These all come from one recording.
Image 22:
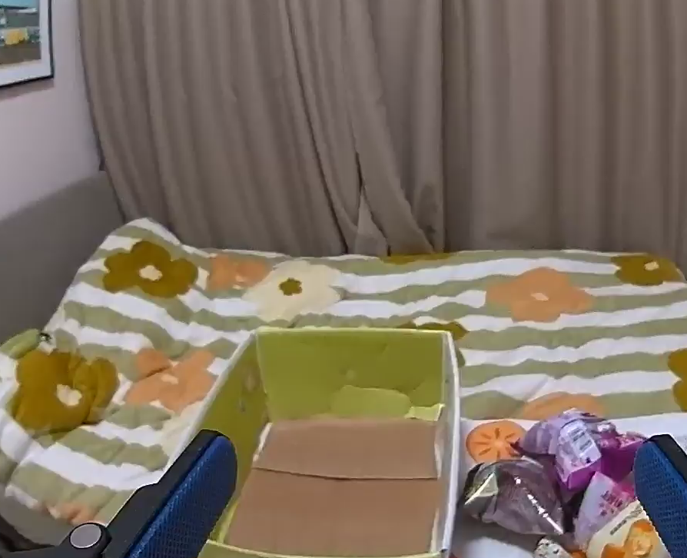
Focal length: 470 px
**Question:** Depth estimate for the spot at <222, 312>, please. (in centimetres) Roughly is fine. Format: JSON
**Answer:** {"result_cm": 125}

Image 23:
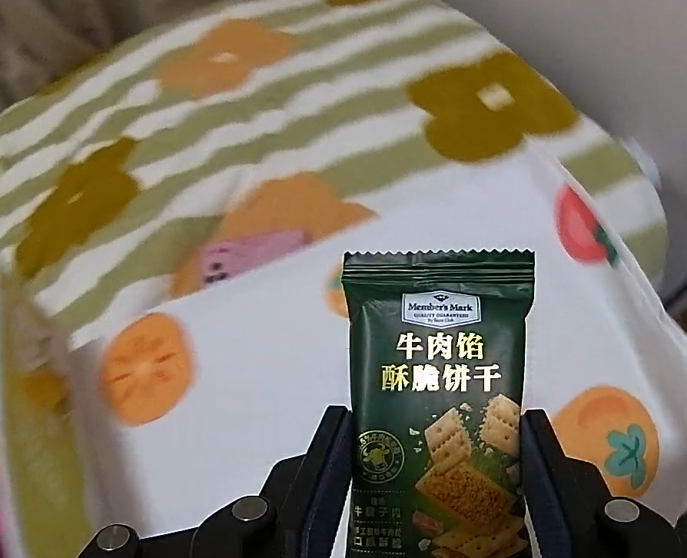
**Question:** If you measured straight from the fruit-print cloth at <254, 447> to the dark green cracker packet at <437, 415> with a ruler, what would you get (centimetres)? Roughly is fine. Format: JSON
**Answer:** {"result_cm": 20}

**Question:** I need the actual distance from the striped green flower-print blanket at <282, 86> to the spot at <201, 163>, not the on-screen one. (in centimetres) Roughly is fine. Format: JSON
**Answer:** {"result_cm": 21}

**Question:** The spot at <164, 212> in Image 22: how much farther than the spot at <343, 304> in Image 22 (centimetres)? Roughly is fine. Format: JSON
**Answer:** {"result_cm": 41}

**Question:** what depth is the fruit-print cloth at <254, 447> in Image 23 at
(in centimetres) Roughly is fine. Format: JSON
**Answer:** {"result_cm": 28}

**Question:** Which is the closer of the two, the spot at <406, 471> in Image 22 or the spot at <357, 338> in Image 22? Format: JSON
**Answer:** {"result": "spot at <406, 471> in Image 22"}

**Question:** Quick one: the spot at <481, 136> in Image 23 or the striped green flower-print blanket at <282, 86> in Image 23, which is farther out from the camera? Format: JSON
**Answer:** {"result": "striped green flower-print blanket at <282, 86> in Image 23"}

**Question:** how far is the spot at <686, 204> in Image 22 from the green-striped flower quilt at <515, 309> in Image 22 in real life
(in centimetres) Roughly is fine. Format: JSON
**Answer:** {"result_cm": 75}

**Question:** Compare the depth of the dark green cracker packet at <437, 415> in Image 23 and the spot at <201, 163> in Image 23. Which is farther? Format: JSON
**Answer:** {"result": "spot at <201, 163> in Image 23"}

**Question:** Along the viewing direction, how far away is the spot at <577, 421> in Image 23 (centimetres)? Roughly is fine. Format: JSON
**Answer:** {"result_cm": 26}

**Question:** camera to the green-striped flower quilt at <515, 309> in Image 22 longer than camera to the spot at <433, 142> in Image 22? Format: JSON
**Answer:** {"result": false}

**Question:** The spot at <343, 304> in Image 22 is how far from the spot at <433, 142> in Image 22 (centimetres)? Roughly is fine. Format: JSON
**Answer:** {"result_cm": 57}

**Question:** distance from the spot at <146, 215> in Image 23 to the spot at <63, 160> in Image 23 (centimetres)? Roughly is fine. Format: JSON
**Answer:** {"result_cm": 31}

